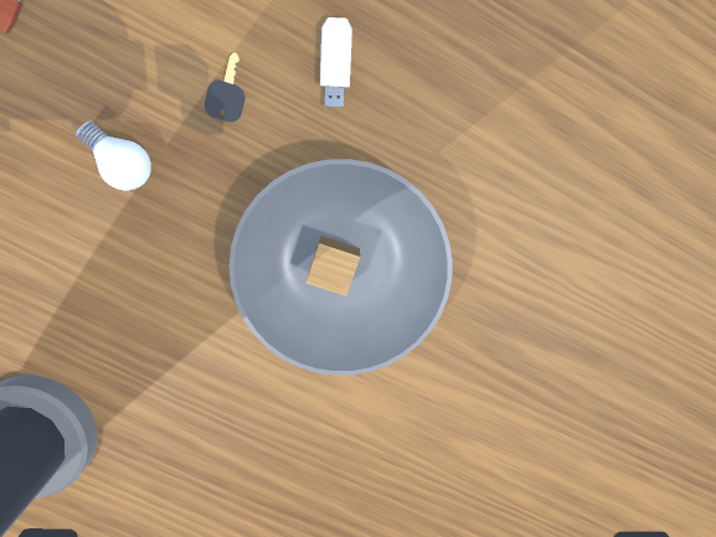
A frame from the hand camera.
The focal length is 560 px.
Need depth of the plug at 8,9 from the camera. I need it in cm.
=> 34.2 centimeters
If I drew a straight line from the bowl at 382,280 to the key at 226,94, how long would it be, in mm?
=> 158 millimeters
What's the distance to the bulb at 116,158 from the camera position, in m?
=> 0.340 meters
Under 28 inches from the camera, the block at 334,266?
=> yes
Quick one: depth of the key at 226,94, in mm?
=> 357 millimeters
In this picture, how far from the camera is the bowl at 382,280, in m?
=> 0.388 meters
